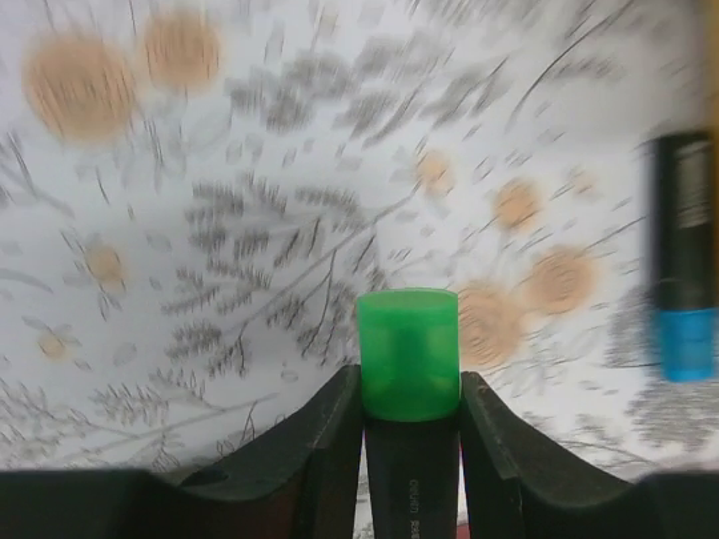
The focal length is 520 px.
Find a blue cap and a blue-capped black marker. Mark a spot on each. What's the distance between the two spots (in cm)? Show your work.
Blue cap: pixel (685, 332), depth ≈ 22.2 cm
Blue-capped black marker: pixel (685, 289), depth ≈ 21.7 cm
Difference across the image ≈ 1.8 cm
Depth difference = 22.2 − 21.7 = 0.5 cm
Total distance = √(difference across the image² + depth difference²) = √(1.8² + 0.5²) = 1.9 cm
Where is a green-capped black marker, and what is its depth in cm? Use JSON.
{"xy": [406, 325], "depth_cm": 12.8}
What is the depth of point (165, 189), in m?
0.205
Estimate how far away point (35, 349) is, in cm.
21.5
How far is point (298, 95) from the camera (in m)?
0.202
